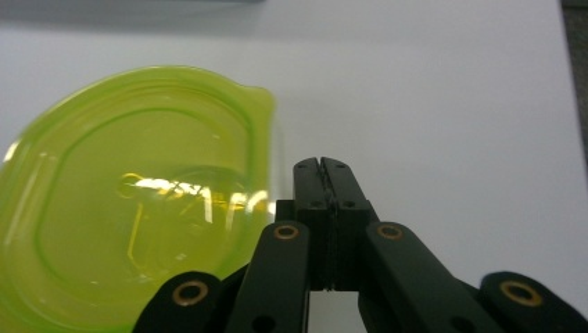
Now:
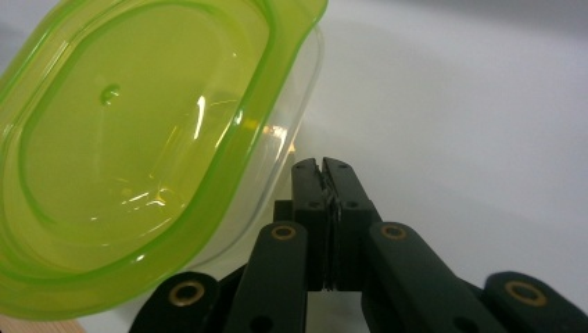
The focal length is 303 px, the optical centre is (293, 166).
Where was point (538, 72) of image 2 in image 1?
[209, 58]
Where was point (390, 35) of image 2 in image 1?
[138, 53]
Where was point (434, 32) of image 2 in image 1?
[162, 47]
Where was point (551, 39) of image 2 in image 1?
[215, 42]
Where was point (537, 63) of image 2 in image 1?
[209, 53]
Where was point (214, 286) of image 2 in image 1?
on the gripper
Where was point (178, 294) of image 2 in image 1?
on the gripper
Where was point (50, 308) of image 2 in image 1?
out of view
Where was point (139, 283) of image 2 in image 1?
out of view
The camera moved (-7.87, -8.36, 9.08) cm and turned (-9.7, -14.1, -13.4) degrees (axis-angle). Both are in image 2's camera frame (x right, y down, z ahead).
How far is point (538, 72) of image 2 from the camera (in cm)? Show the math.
Same point in image 1: (209, 58)
Lens distortion: small
Without the rotation = (209, 58) rotated by (9.7, 14.1, 13.4) degrees = (316, -9)
Parallax in x = 316 - 538 = -222 px
Pixels from centre = 316 - 293 = 23 px
Depth = (focal length · move right - pixels from centre · move ahead) / parallax = (303 · (-7.87) - 23 · 9.08) / (-222) = (-2384.61 - 208.84) / (-222) = -2593.45 / (-222) = 11.7 cm
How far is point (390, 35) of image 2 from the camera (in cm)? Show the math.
Same point in image 1: (138, 53)
Lens distortion: small
Without the rotation = (138, 53) rotated by (9.7, 14.1, 13.4) degrees = (249, -23)
Parallax in x = 249 - 390 = -141 px
Pixels from centre = 249 - 293 = -44 px
Depth = (focal length · move right - pixels from centre · move ahead) / parallax = (303 · (-7.87) - (-44) · 9.08) / (-141) = (-2384.61 - (-399.52)) / (-141) = -1985.09 / (-141) = 14.1 cm
